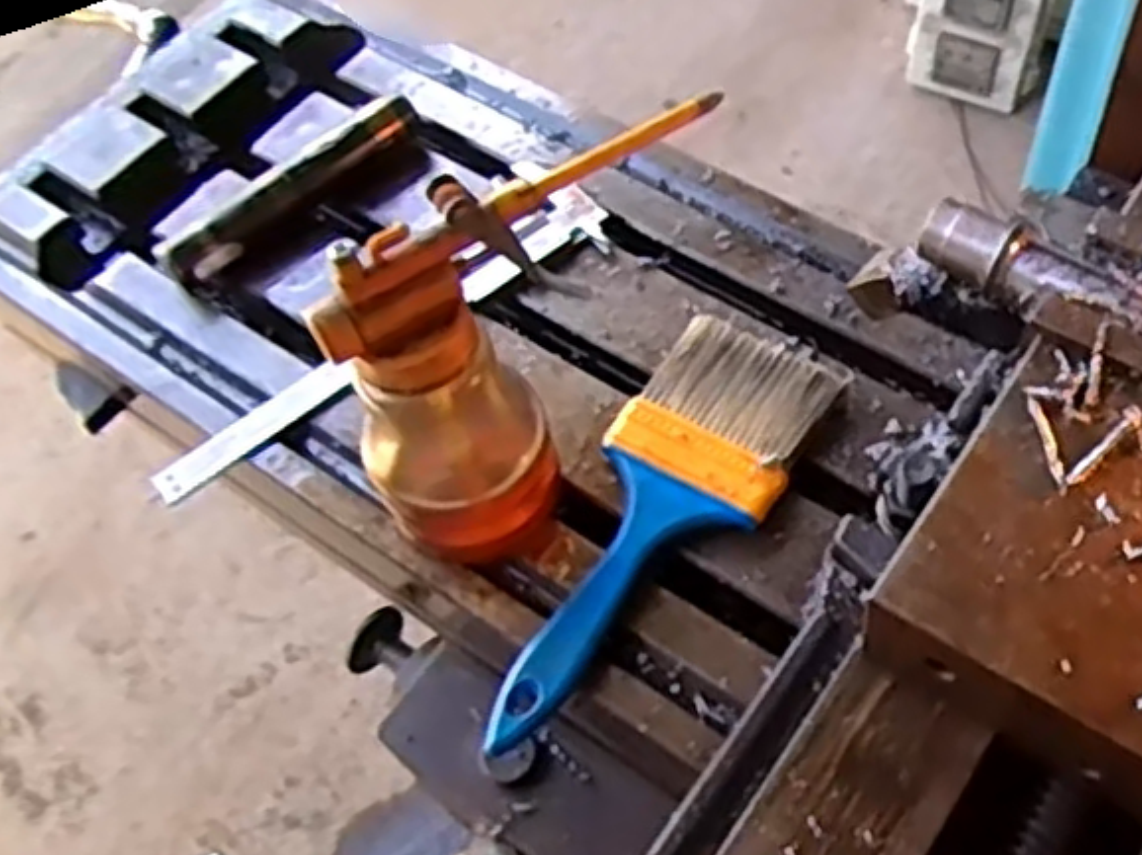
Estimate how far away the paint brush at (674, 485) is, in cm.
46.7
